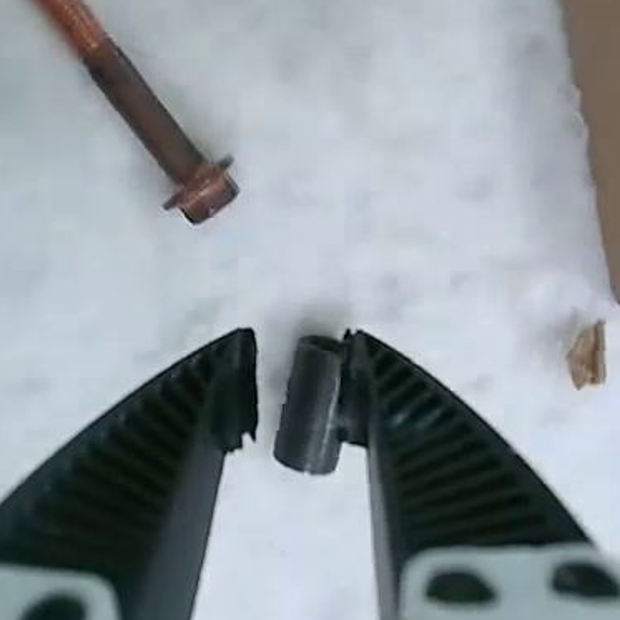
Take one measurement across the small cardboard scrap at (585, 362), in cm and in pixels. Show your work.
Physical size ≈ 1.9 cm
Edges: (584, 328), (586, 386)
Size in the image = sqrt((586 - 584)^2 + (386 - 328)^2) = 58 px
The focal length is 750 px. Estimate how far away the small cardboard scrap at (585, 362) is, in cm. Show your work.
Depth = focal length * physical size / size in the image = 750 * 1.9 / 58 = 24.6 cm
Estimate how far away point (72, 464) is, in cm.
9.8
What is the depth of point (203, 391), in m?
0.12
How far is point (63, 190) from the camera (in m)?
0.19
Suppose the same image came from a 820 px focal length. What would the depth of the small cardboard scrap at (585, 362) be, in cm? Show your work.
Depth = focal length * physical size / size in the image = 820 * 1.9 / 58 = 26.9 cm
